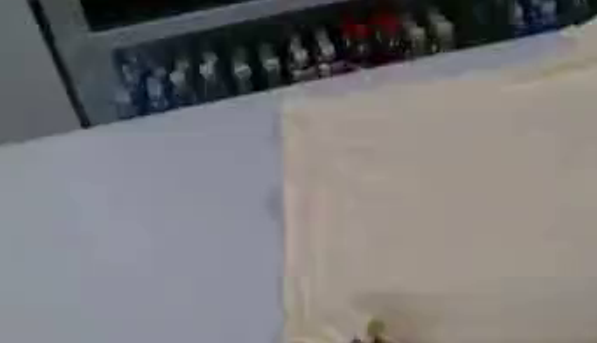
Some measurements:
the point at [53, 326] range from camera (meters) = 0.379
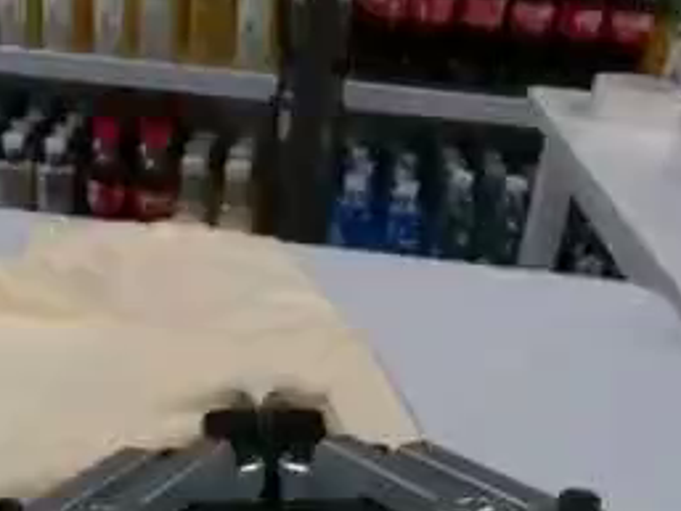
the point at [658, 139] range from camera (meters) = 0.992
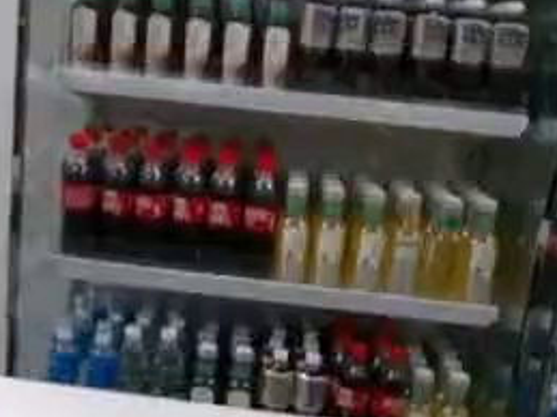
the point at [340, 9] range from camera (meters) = 1.386
